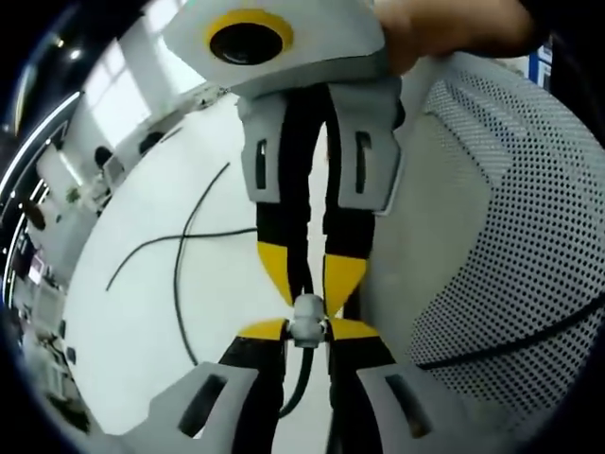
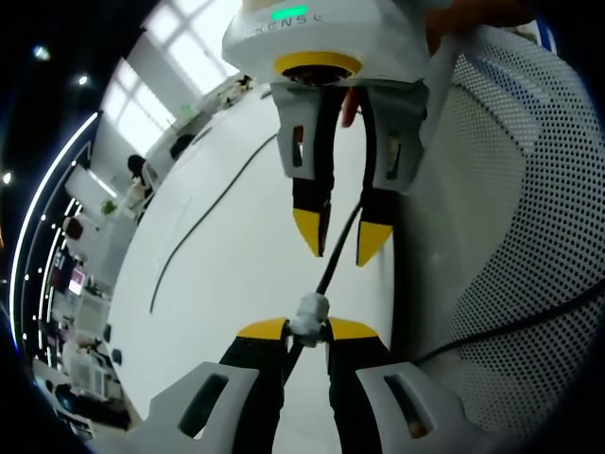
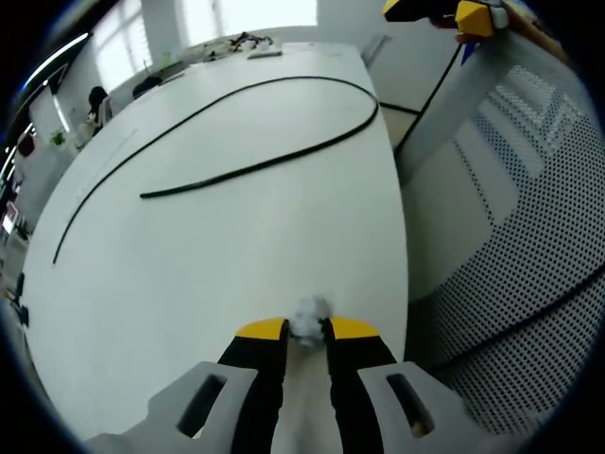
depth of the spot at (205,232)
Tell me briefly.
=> Somewhere near 16.3 cm.
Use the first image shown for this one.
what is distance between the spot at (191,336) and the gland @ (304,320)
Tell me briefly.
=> Roughly 21.3 cm in a straight line.
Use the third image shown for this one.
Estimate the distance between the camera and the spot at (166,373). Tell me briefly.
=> 9.6 cm, roughly.
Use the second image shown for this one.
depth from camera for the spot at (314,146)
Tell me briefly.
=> Close to 10.8 cm.
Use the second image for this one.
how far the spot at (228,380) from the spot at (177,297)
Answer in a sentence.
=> My estimate is 40.9 cm.
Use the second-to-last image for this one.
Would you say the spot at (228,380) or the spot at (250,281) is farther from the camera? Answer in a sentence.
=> I think the spot at (250,281).
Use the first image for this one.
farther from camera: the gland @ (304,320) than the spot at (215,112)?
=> No.
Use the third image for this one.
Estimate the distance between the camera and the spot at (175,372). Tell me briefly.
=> Depth: 9.8 cm.
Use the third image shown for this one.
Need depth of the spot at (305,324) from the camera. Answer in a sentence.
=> Its depth is about 10.7 cm.
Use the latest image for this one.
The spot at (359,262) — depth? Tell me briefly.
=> Close to 14.7 cm.
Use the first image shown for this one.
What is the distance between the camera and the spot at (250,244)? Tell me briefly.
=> Looks like 28.7 cm.
